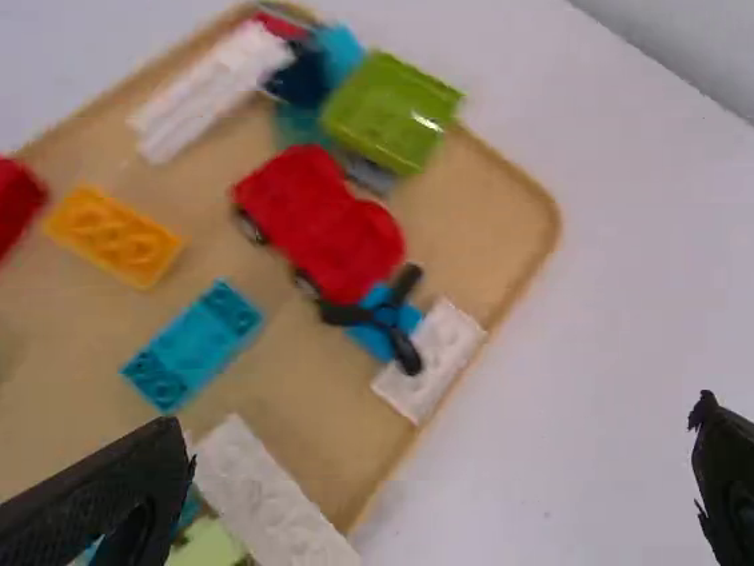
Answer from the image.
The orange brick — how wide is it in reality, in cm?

3.4 centimetres

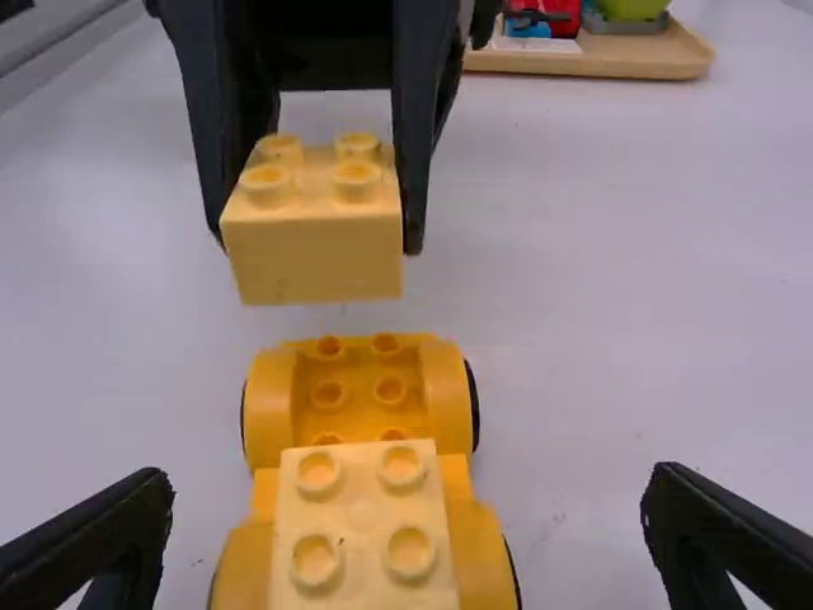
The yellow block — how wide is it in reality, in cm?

3.1 centimetres

